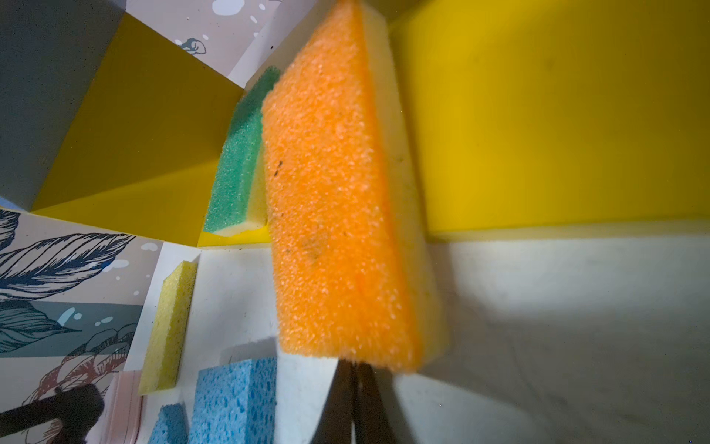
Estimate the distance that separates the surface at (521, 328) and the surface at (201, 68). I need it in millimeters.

Roughly 378 millimeters

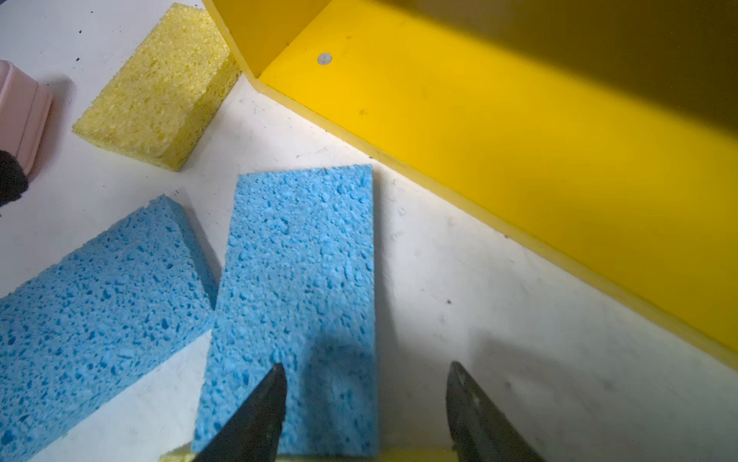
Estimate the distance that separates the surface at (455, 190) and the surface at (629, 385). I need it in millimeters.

Roughly 106 millimeters

